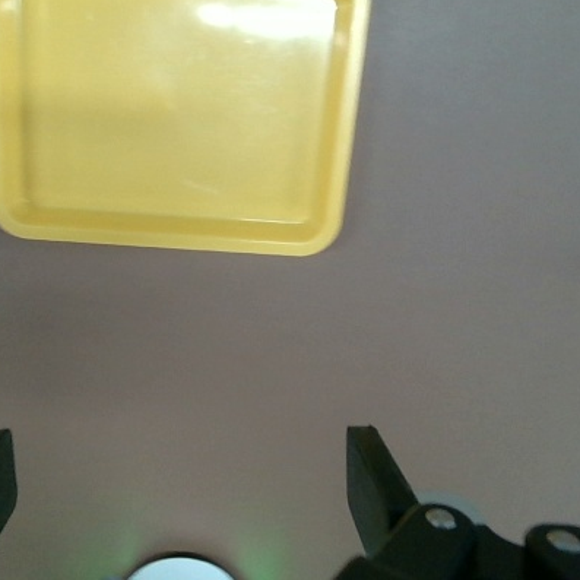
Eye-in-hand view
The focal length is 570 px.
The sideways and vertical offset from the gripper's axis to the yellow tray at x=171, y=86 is 29 millimeters left and 151 millimeters up.
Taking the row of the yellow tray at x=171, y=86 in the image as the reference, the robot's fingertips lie below it.
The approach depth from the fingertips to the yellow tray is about 382 millimeters.
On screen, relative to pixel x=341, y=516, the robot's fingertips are higher.
